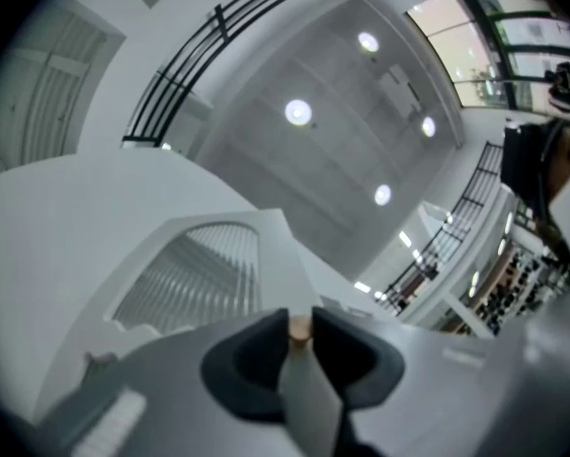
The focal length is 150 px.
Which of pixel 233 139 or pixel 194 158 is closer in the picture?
pixel 194 158

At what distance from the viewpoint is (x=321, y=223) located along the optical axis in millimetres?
4743

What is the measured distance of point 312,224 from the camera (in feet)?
15.61

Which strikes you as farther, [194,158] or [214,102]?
[194,158]

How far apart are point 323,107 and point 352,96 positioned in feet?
3.00

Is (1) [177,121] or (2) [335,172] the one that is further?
(2) [335,172]

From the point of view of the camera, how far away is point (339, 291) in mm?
1272

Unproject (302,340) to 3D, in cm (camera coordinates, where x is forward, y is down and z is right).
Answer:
(9.8, 8.5, 1.2)

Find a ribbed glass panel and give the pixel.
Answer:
(191, 278)

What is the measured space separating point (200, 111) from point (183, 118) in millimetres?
388

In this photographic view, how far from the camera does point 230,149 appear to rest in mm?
3505

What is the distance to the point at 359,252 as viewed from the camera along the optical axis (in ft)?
15.91

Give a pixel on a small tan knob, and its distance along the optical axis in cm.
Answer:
(299,328), 10.2 cm

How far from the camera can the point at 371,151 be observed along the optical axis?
3785 millimetres

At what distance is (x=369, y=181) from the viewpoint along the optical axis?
13.733ft

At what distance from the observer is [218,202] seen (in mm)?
1270

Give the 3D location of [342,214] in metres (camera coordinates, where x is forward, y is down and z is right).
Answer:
(4.625, -0.462, 1.834)

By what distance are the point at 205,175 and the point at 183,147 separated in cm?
192.9

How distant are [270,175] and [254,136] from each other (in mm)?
1093
